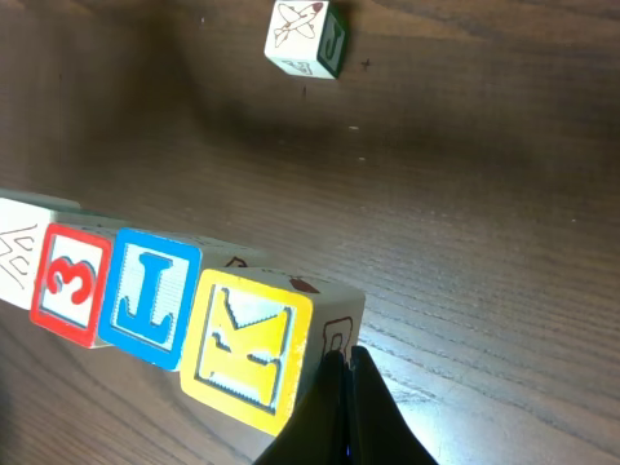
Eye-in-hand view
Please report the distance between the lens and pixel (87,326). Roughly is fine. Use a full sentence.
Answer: Along the camera's viewing axis, pixel (87,326) is 0.12 m out.
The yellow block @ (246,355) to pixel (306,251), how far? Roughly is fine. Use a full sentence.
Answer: The distance from the yellow block @ (246,355) to pixel (306,251) is 0.15 m.
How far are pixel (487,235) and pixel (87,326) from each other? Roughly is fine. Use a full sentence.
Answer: A string stretched from pixel (487,235) to pixel (87,326) would measure 0.17 m.
